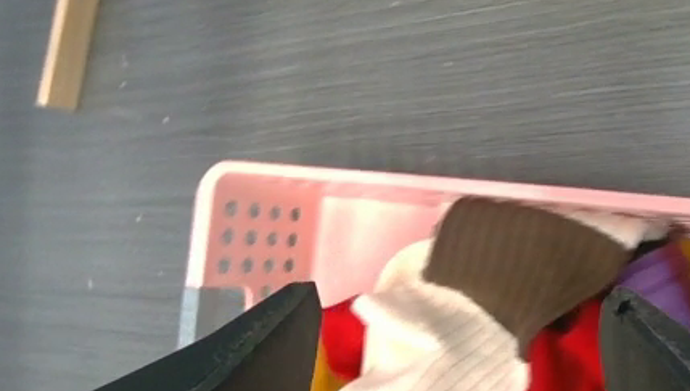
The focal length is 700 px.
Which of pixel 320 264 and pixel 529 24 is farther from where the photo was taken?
pixel 320 264

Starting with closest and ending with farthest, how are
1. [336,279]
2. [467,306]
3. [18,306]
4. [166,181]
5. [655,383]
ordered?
[655,383]
[467,306]
[336,279]
[166,181]
[18,306]

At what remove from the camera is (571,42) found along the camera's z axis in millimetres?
345

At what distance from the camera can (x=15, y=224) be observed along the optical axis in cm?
61.3

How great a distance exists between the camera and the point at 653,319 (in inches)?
4.37

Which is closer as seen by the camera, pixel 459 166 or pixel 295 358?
pixel 295 358

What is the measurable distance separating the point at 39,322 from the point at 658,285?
490 millimetres

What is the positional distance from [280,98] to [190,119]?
7.9 centimetres

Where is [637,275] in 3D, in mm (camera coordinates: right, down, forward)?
(112, 31, 252)

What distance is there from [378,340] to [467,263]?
67 mm

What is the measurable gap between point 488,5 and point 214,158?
0.212 metres

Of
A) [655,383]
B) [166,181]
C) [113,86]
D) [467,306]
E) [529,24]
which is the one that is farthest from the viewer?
[113,86]

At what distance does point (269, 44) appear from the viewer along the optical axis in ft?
1.532

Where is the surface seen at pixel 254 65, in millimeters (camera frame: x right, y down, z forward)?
(-56, -85, 473)

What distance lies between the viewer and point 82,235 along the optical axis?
0.561m

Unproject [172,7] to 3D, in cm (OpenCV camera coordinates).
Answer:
(-11.9, -13.3, 52.6)

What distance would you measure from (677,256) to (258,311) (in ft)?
0.631

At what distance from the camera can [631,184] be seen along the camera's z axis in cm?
32.0

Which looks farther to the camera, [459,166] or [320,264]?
[320,264]

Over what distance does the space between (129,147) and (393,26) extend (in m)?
0.231

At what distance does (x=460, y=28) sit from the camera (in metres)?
0.384

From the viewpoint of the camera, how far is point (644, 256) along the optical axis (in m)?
0.257

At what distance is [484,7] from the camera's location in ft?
1.236
